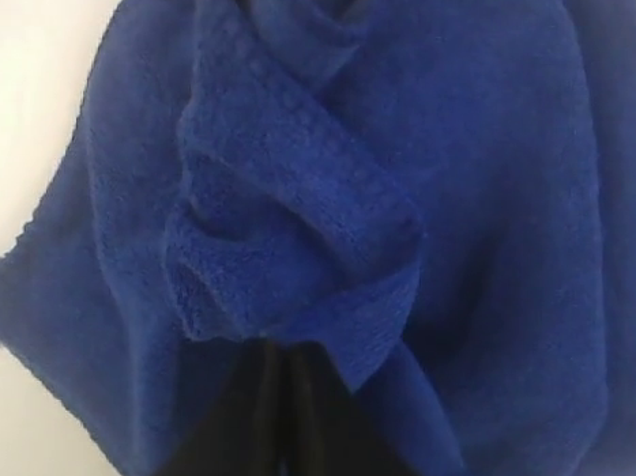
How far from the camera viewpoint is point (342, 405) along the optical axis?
0.09 m

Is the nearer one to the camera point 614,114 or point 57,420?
point 614,114

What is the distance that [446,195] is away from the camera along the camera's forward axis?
0.582 ft

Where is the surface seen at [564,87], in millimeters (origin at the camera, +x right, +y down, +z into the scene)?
(63, -38, 175)

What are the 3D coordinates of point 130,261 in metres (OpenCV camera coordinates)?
(-0.049, 0.006, 0.172)

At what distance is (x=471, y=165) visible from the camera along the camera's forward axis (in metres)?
0.18

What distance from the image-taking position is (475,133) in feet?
0.58

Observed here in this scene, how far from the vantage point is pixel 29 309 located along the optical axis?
0.20 meters

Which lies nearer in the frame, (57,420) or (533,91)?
(533,91)

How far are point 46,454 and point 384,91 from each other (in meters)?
0.16

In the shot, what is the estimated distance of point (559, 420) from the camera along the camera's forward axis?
0.585 ft

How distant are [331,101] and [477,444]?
9.6 cm

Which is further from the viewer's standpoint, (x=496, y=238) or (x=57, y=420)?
(x=57, y=420)

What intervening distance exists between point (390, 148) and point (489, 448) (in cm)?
8.2

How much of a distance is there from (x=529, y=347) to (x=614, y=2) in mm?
91

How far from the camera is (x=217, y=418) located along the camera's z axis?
0.09 metres

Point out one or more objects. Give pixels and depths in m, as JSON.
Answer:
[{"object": "blue towel", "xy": [460, 189], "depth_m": 0.178}]

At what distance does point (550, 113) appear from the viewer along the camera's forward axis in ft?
0.58
